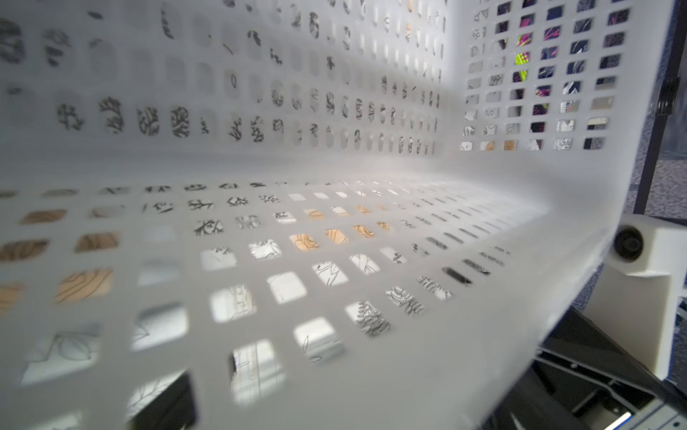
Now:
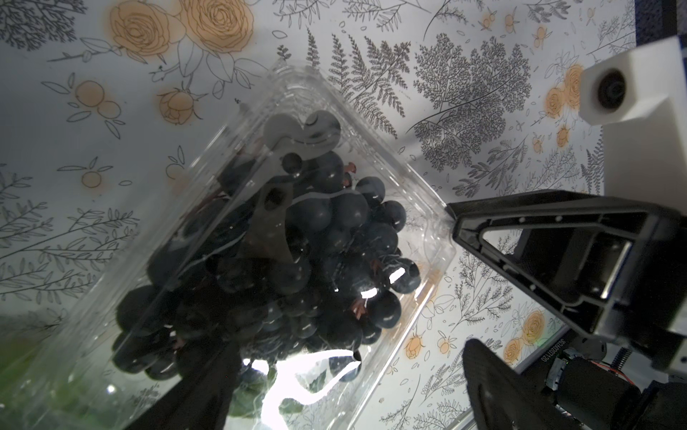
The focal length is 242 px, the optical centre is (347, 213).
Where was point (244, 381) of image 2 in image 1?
out of view
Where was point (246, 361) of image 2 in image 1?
out of view
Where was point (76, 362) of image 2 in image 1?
out of view
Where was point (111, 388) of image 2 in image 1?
out of view
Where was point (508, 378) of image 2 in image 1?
on the gripper
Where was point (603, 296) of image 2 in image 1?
out of view
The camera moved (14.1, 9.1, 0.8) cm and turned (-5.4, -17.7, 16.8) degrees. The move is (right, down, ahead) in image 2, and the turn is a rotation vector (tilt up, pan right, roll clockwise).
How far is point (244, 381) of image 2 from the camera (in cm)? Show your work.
Match in image 1: out of view, so can't triangulate
Estimated depth ~ 11.5 cm
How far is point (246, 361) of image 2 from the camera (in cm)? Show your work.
Match in image 1: out of view, so can't triangulate
Estimated depth ~ 10.7 cm
